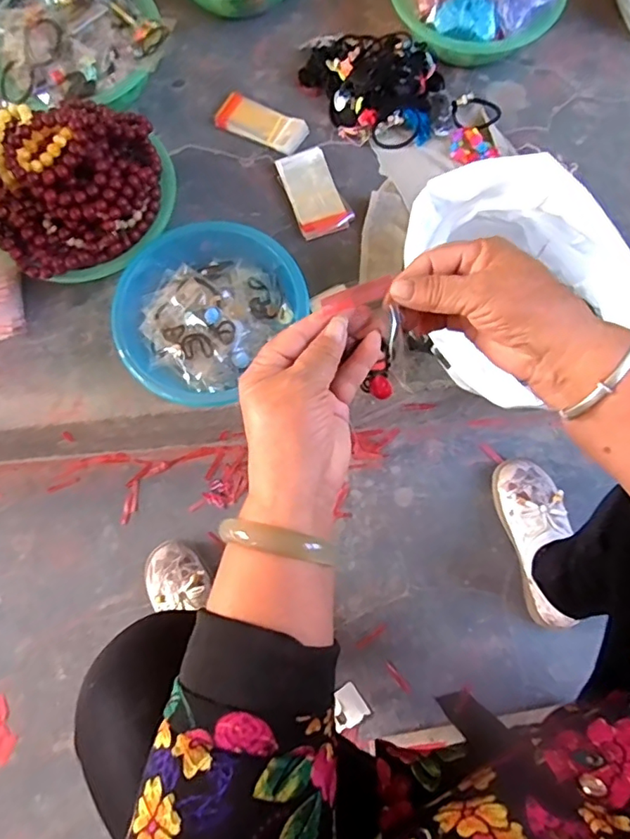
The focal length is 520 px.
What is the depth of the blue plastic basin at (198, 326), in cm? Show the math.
Opposite edges: (269, 235), (144, 388)
True size ≈ 24.3 cm
Size in the image = √((269 − 144)² + (388 − 235)²) = 198 px
Depth = focal length × true size / size in the image = 520 × 24.3 / 198 = 63.8 cm
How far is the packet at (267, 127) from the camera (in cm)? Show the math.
Opposite edges: (220, 106), (303, 141)
True size ≈ 13.0 cm
Size in the image = √((303 − 220)² + (141 − 106)²) = 90 px
Depth = focal length × true size / size in the image = 520 × 13.0 / 90 = 75.1 cm
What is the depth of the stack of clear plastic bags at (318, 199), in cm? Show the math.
Opposite edges: (299, 152), (331, 233)
True size ≈ 12.0 cm
Size in the image = √((331 − 299)² + (233 − 152)²) = 87 px
Depth = focal length × true size / size in the image = 520 × 12.0 / 87 = 71.7 cm
